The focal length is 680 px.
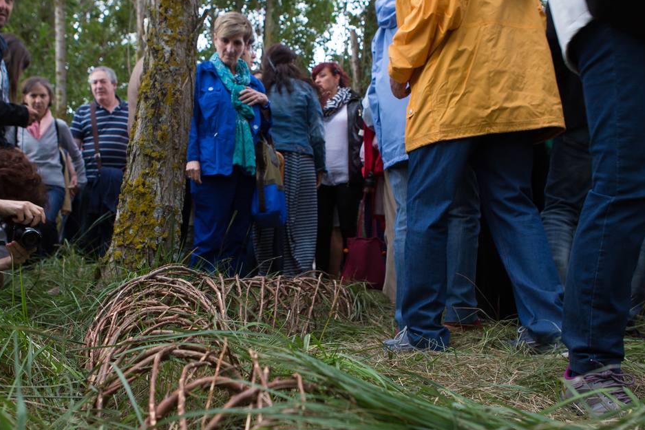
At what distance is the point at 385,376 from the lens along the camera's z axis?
5.94ft

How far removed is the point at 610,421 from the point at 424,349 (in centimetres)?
111

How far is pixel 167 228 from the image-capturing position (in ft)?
11.2

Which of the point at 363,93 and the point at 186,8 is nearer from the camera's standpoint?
the point at 186,8

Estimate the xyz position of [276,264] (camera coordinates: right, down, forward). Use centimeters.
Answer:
(-33, 35, 486)

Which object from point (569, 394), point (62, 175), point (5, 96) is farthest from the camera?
point (62, 175)

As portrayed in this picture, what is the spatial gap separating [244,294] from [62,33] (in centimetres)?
1064

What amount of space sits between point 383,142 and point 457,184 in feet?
3.20

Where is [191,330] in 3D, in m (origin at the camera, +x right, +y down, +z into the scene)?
(-0.32, 0.29, 1.67)

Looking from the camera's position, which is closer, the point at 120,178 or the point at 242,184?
the point at 242,184

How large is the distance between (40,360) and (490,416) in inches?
48.1

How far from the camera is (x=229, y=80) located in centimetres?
432

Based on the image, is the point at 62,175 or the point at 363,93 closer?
the point at 62,175

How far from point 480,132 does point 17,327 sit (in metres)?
1.77

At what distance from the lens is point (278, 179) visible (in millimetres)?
4424

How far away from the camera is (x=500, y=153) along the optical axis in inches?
112

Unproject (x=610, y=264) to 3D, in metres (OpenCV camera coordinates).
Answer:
(0.77, 0.13, 1.86)

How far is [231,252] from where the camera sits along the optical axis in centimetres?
431

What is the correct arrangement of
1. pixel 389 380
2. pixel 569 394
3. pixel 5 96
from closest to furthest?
pixel 389 380, pixel 569 394, pixel 5 96

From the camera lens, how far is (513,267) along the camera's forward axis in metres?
2.84

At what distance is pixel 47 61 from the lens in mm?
18114

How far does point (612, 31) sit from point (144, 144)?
7.51 ft

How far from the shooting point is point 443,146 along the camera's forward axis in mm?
2663
